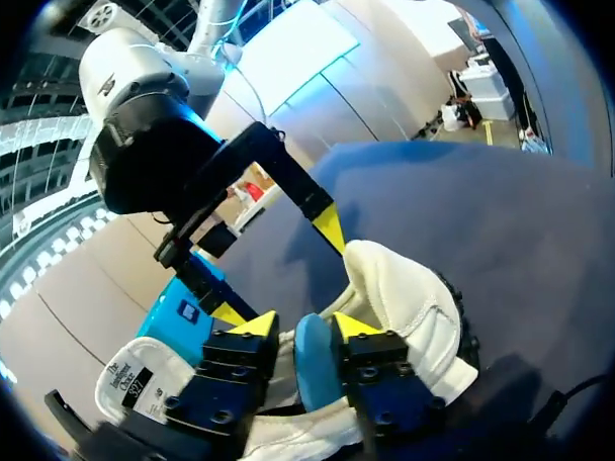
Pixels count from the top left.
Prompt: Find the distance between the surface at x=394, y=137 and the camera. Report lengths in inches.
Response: around 79.9 in

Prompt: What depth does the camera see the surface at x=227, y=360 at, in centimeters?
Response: around 6.7 cm

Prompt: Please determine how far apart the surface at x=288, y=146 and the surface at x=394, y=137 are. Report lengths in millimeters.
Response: around 1147 mm

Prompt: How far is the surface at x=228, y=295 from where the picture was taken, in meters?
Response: around 0.154 m

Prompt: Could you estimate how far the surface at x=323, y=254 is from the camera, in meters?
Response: around 0.352 m

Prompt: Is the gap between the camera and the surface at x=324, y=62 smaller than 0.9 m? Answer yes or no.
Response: no

